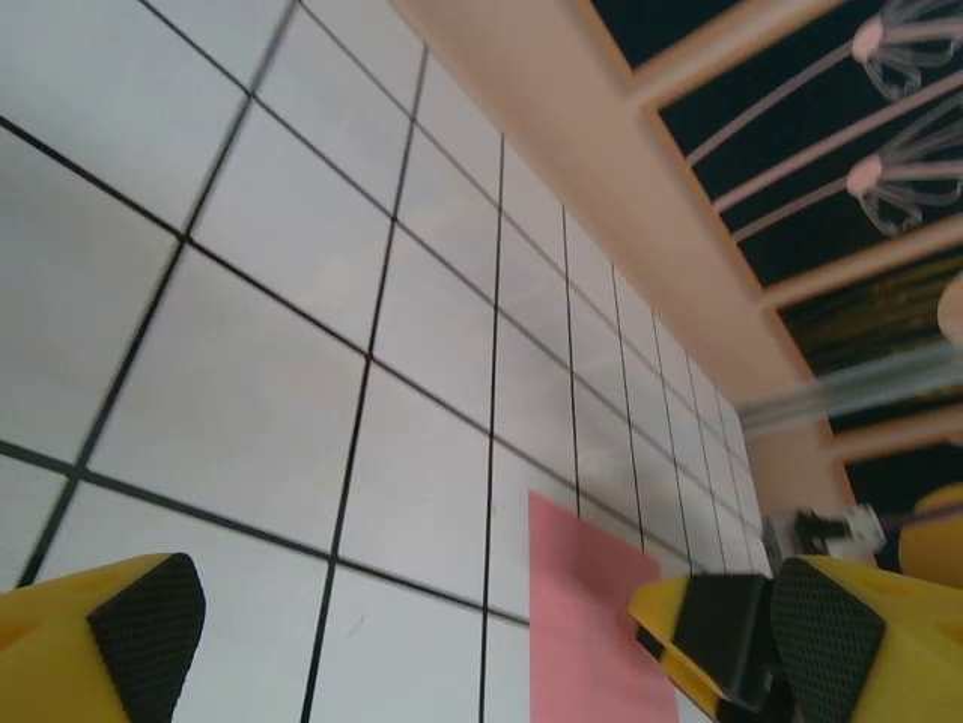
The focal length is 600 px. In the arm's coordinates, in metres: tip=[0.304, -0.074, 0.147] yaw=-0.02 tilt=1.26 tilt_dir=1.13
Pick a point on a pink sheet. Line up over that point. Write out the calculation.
Pink sheet: at (593, 677)
Spot straight below the gripper: (91, 659)
Gap right in the picture ≈ 0.285 m
Gap up in the picture ≈ 0.023 m, after correcting for the viewing angle (in raw pixels, the point is below the landing spot)
Picture right, in the arm's axes = (cos(yaw), sin(yaw)) = (cos(-0.02), sin(-0.02)) = (1.000, -0.020)
Picture up, in the arm's axes = (-sin(yaw), cos(yaw)) = (0.020, 1.000)
Move = gap right × picture right + gap up × picture up = 0.285 × (1.000, -0.020) + 0.023 × (0.020, 1.000) = (0.285, 0.017) m
Target = tip + move = (0.304, -0.074) + (0.285, 0.017) = (0.589, -0.057) m
Distance to move = √(0.285² + 0.017²) = 0.286 m
Lined up before the move (within 0.02 m)? 0.286 ≥ 0.02, so no
